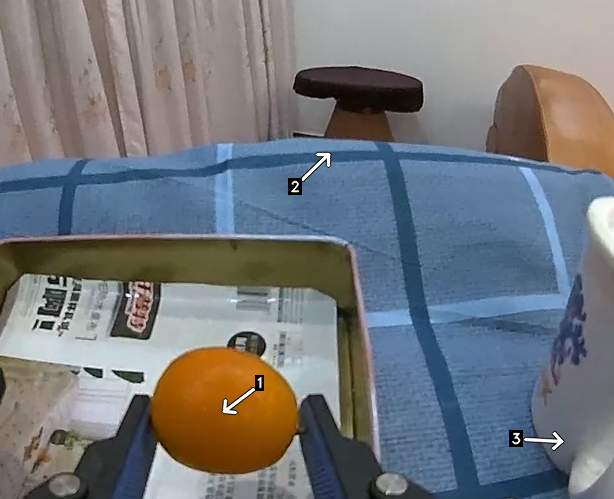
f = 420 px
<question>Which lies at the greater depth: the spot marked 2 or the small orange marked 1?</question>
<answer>the spot marked 2</answer>
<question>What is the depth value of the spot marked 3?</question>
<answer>141 millimeters</answer>
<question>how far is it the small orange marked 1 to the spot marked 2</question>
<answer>196 millimeters</answer>
